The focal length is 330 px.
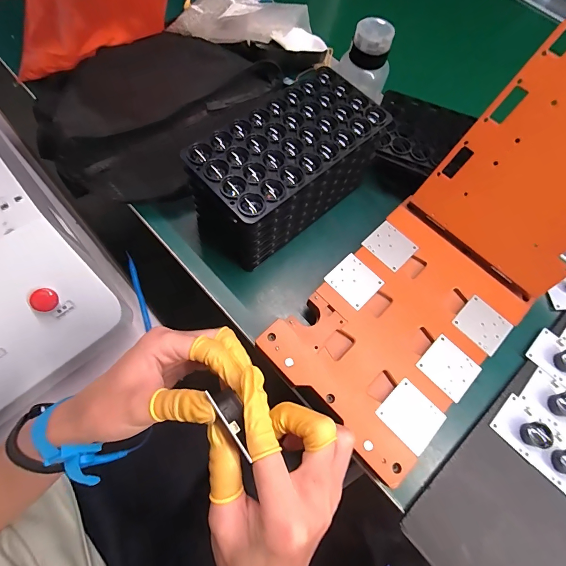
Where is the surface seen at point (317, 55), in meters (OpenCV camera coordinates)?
(0.050, -0.329, 0.469)

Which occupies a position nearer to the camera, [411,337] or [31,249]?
[411,337]

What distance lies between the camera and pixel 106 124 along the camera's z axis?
390 millimetres

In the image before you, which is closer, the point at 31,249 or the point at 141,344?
the point at 141,344

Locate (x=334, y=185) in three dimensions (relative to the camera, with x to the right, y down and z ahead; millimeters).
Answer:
(57, -109, 365)

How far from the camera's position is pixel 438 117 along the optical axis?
16.17 inches

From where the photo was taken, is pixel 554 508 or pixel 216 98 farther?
pixel 216 98

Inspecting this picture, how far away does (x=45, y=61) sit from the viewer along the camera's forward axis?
402mm

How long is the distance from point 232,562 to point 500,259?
0.343 meters

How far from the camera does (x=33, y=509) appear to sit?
1.197 feet

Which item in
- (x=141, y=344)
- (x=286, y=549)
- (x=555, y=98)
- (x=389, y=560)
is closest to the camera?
(x=286, y=549)

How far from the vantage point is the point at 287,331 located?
0.317 meters

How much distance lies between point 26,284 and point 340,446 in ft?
1.380

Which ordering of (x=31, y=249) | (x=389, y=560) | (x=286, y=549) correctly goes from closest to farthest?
(x=286, y=549), (x=31, y=249), (x=389, y=560)

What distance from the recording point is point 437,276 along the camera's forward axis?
349 millimetres

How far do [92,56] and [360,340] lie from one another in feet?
1.542

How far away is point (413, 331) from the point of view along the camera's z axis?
12.84 inches

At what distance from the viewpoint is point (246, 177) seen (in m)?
0.291

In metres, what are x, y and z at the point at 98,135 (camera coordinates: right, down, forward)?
(-0.219, -0.176, 0.384)

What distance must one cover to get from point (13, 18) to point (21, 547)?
688 millimetres

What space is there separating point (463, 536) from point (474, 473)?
0.171 ft

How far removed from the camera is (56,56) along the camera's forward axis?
0.390m

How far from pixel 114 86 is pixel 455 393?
52.1cm
